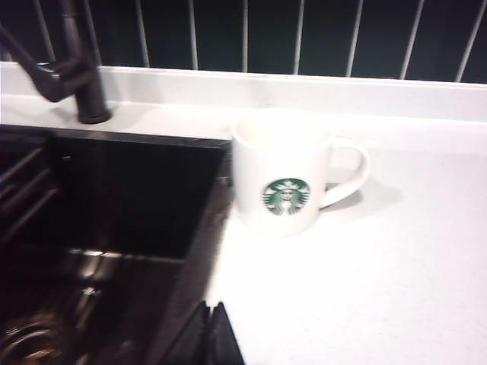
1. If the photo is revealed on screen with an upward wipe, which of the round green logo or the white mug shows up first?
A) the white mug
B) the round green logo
B
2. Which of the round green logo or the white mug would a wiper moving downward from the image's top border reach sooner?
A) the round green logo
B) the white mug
B
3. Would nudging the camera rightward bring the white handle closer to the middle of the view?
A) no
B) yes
B
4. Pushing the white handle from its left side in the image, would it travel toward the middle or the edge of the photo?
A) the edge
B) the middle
A
